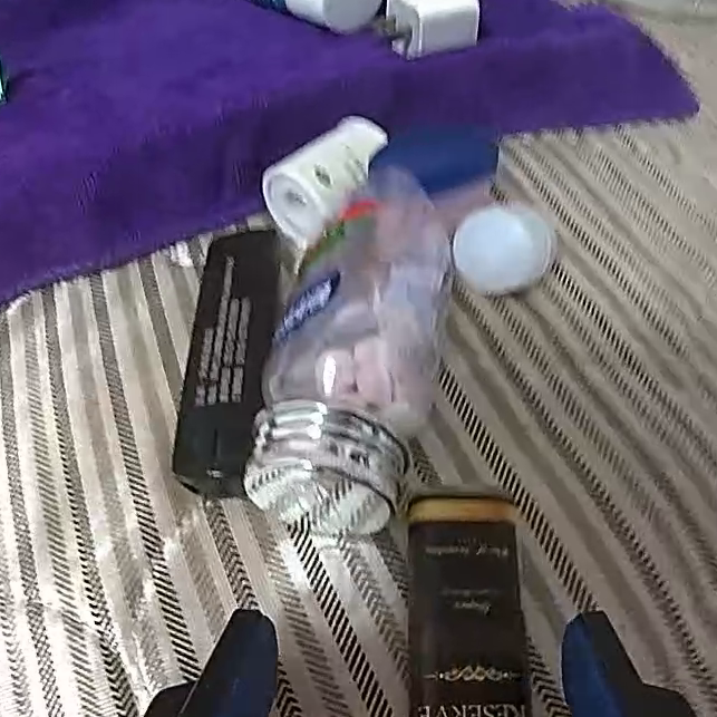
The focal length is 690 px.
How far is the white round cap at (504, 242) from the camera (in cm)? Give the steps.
True span ≈ 2.4 cm
Opposite edges: (504, 203), (504, 296)
Span in pixels = 296 - 203 = 93 px
Distance from the camera = focal length × true span / span in pixels = 690 × 2.4 / 93 = 17.8 cm
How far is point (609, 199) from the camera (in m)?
0.213
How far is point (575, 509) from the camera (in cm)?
15.2
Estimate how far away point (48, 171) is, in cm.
15.6
